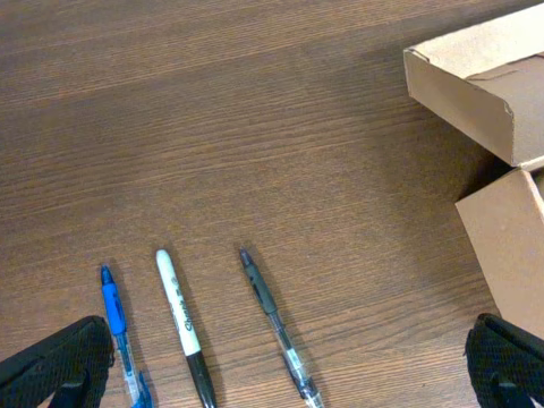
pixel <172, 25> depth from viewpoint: 0.361 metres.
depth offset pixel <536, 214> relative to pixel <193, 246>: -0.121 metres.
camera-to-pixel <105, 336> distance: 0.098 metres.
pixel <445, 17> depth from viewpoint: 0.325 metres.
